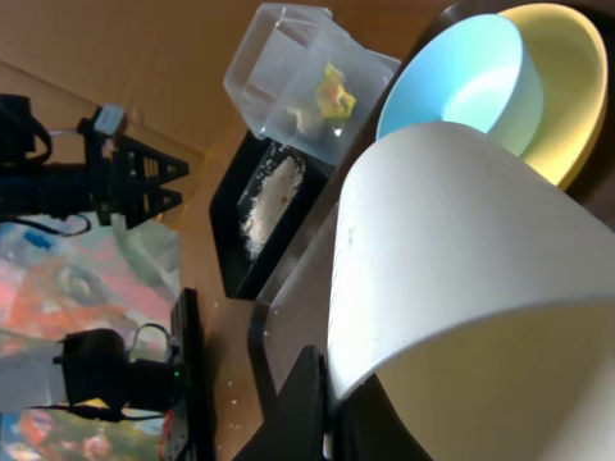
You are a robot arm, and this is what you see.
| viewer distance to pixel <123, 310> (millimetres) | 1172 |
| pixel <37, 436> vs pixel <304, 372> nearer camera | pixel <304, 372> |
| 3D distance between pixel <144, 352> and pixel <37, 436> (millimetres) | 1082 |
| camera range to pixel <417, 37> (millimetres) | 413 |
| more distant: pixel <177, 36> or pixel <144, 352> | pixel <177, 36> |
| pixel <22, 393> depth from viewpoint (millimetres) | 470 |
